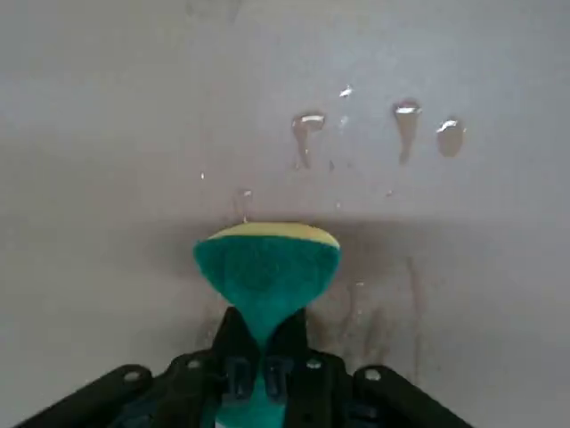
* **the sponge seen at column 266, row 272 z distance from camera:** 12.8 centimeters
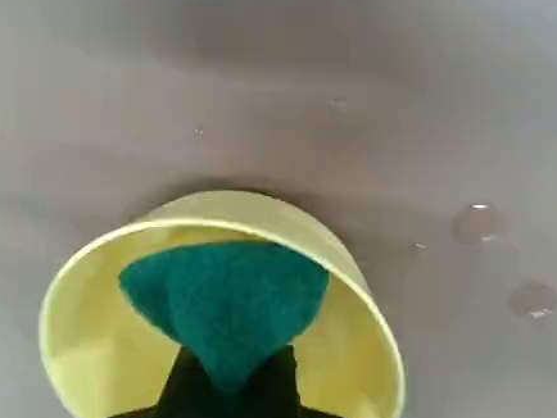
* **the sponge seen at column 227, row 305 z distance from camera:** 12.9 centimeters
